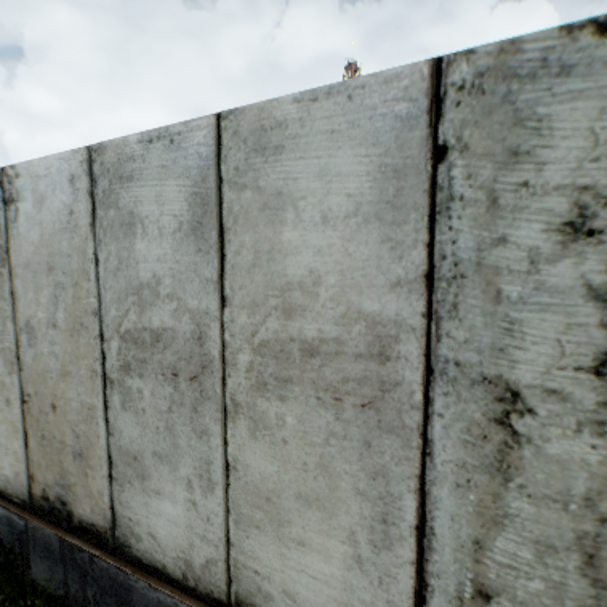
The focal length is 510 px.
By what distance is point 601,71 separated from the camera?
6.01 feet

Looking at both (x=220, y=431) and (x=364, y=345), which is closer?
(x=364, y=345)

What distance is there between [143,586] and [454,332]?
2.90 m

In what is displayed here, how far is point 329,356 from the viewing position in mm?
2513

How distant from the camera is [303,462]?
8.63ft

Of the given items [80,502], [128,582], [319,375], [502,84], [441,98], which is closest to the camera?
[502,84]

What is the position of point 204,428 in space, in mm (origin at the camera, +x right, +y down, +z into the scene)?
(-605, 768, 3058)

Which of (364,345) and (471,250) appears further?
(364,345)

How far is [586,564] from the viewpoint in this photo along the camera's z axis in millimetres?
1867

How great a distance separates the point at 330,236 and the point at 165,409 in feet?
5.33

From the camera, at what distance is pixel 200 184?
9.74 feet

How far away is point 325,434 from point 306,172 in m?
1.30

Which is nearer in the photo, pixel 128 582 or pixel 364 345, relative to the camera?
pixel 364 345

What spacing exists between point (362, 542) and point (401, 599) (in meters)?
0.31

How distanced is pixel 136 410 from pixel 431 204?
7.79ft

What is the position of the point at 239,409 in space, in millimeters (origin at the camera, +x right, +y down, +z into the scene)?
(-367, 612, 2881)

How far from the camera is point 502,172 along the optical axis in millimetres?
2024

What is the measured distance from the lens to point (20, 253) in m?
4.20

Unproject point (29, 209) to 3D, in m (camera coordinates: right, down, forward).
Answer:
(-2.12, -0.71, 4.07)

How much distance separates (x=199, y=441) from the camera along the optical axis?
309cm

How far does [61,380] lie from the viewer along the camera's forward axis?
396cm

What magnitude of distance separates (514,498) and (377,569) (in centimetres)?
81

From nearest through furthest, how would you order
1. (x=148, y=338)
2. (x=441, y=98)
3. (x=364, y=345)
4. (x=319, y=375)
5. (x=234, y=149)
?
(x=441, y=98), (x=364, y=345), (x=319, y=375), (x=234, y=149), (x=148, y=338)
